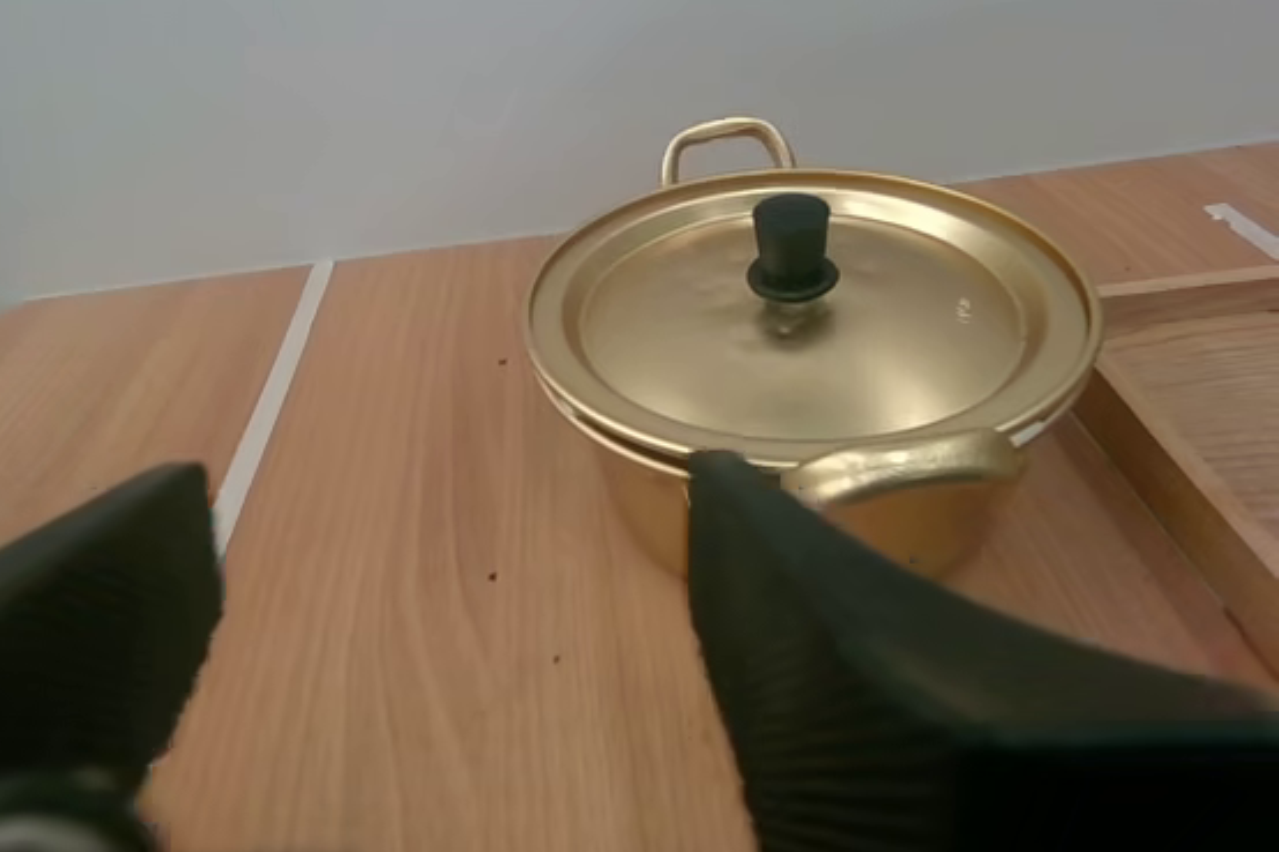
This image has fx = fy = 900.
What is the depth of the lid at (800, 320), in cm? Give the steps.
Physical size ≈ 16.6 cm
Opposite edges: (567, 237), (1056, 413)
Apparent size = sqrt((1056 - 567)^2 + (413 - 237)^2) = 520 px
Distance = focal length * physical size / apparent size = 900 * 16.6 / 520 = 28.7 cm
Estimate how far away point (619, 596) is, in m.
0.28
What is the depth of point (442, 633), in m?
0.28
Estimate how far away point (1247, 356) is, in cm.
31.9
